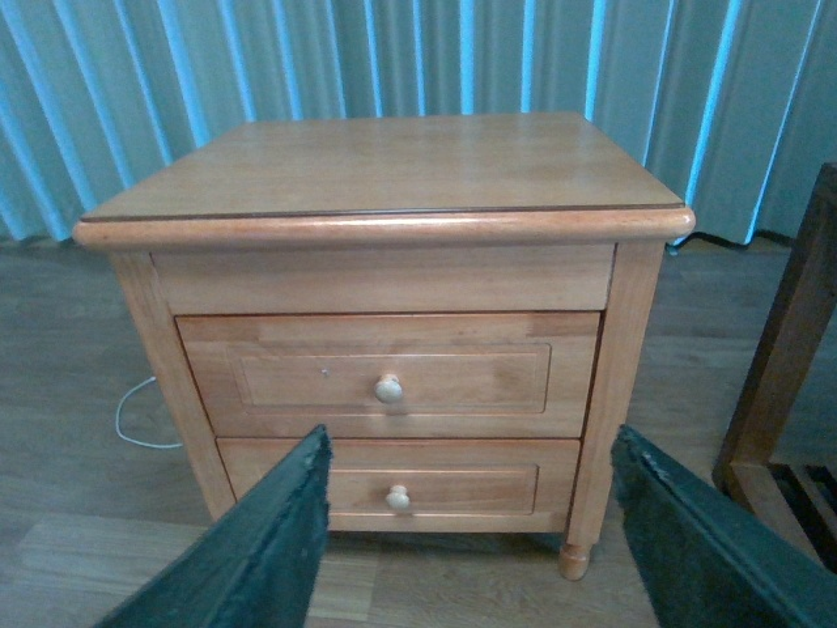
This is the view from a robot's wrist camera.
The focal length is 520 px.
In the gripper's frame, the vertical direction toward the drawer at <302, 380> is down.
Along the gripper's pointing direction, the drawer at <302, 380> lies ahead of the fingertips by 31.7 centimetres.
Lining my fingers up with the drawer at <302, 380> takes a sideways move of 11.8 centimetres left.
